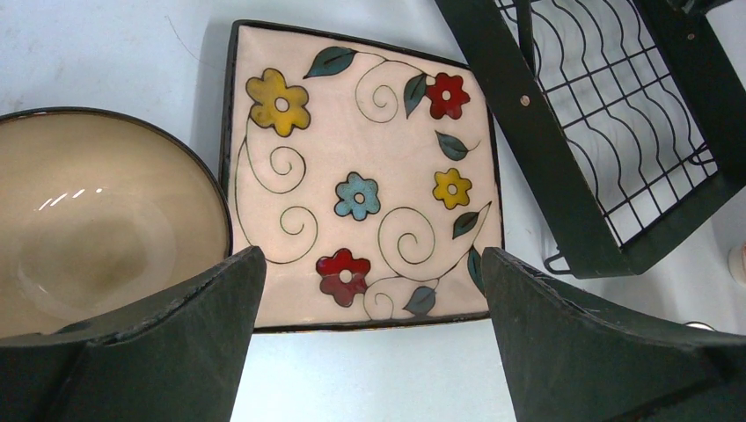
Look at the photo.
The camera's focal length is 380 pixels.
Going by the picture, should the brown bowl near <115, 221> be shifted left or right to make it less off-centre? right
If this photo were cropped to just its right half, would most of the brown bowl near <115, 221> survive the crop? no
